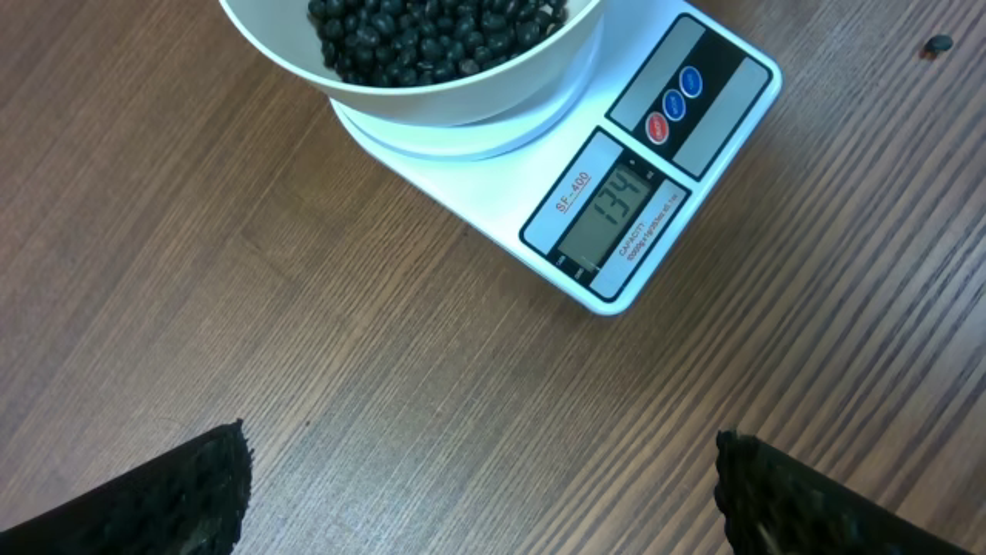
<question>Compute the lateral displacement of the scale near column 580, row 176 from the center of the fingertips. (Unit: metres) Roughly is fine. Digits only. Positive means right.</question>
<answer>0.04</answer>
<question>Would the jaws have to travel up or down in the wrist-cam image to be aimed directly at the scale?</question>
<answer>up</answer>
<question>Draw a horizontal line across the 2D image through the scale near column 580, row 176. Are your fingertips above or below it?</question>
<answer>below</answer>
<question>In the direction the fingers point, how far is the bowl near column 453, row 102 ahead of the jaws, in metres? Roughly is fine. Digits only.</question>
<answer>0.12</answer>
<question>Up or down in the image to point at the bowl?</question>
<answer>up</answer>
